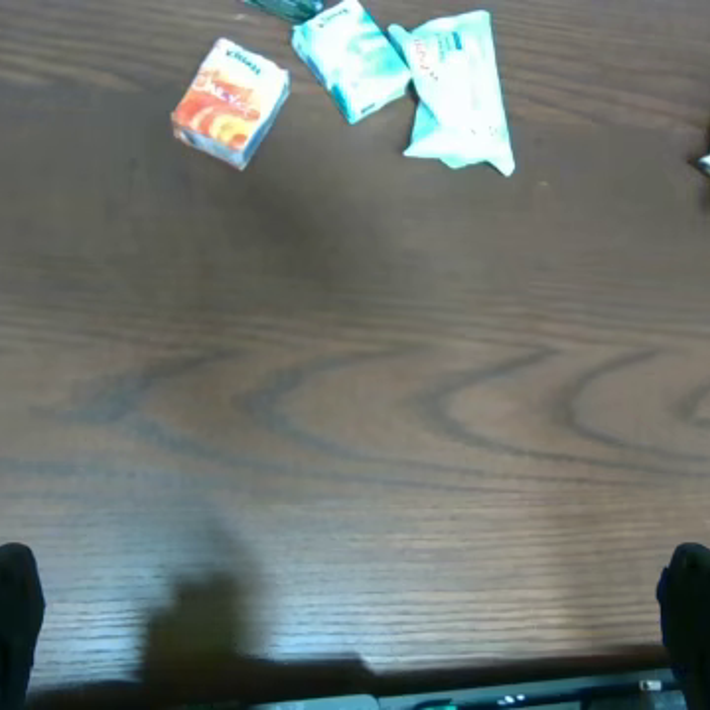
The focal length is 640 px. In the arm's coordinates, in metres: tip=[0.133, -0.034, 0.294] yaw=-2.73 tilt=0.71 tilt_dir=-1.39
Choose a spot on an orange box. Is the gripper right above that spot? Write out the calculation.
Orange box: at (241, 87)
Where the gripper would land: (243, 527)
Offset right in the picture ≈ -0.015 m
Offset up in the picture ≈ 0.281 m
Picture right, in the arm's axes = (cos(yaw), sin(yaw)) = (cos(-2.73), sin(-2.73)) = (-0.916, -0.400)
Picture up, in the arm's axes = (-sin(yaw), cos(yaw)) = (0.400, -0.916)
Move = offset right × picture right + offset up × picture up = -0.015 × (-0.916, -0.400) + 0.281 × (0.400, -0.916) = (0.126, -0.251) m
Target = tip + move = (0.133, -0.034) + (0.126, -0.251) = (0.259, -0.285) m
Distance to move = √(0.126² + (-0.251)²) = 0.281 m
Lined up (within 0.02 m)? 0.281 ≥ 0.02, so no
